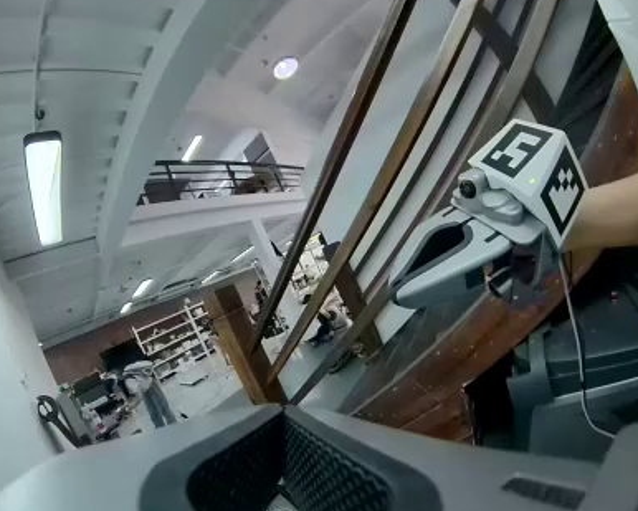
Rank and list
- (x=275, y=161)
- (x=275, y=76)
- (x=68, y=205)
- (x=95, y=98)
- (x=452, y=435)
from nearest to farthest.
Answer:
(x=452, y=435)
(x=95, y=98)
(x=68, y=205)
(x=275, y=76)
(x=275, y=161)

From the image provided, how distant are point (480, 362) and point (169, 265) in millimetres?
5422

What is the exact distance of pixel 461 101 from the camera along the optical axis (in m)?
1.674

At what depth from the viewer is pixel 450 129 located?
1779mm

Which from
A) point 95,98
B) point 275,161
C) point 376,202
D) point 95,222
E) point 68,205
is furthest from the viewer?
point 275,161

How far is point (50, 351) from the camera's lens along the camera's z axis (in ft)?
11.431

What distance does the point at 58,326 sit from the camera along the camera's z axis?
3.657m

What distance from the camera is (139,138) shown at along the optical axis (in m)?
1.286

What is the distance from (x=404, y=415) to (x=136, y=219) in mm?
3363

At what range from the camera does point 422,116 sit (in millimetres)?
623

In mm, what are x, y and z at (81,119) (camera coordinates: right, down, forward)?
(-1409, -908, 1055)

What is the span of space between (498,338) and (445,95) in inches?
72.39

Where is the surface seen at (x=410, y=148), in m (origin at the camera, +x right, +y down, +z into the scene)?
(0.259, -0.301, 0.678)

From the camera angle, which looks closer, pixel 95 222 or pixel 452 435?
pixel 452 435

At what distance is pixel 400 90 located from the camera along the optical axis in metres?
1.941

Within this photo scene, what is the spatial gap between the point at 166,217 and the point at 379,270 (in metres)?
2.800

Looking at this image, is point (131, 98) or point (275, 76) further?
point (275, 76)

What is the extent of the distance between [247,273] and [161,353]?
297.0 cm

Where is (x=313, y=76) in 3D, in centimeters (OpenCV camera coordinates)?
(-2.1, -426.4, 542.6)

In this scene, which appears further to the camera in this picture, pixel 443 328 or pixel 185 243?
pixel 185 243

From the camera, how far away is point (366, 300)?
2482 millimetres

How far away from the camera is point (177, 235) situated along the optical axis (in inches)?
123.05

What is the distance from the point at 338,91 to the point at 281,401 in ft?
24.189
